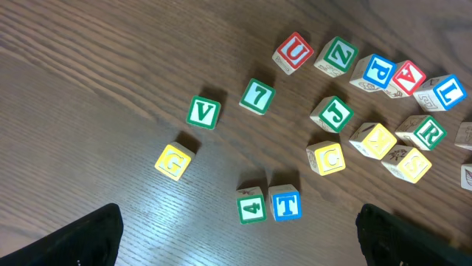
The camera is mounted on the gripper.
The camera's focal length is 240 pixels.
**Question:** Compared with the spot now at the image centre, does the B-sided cube at pixel 332,114 slip out of the picture later or earlier when the camera turns left?
**Answer:** Earlier

**Question:** After a 180-degree roll of the camera about its lens axis, is the yellow cube at pixel 175,157 pictured to the left or right of the yellow-edged wooden cube at pixel 372,140?
**Answer:** Right

**Question:** Which way should the yellow-edged wooden cube at pixel 372,140 slide to get closer to the centre of the photo, right or left?
**Answer:** Left

**Question:** If the B-sided cube at pixel 332,114 were slid sideways to the farther side edge of the photo, which edge would it reach, right or left?
**Answer:** Left

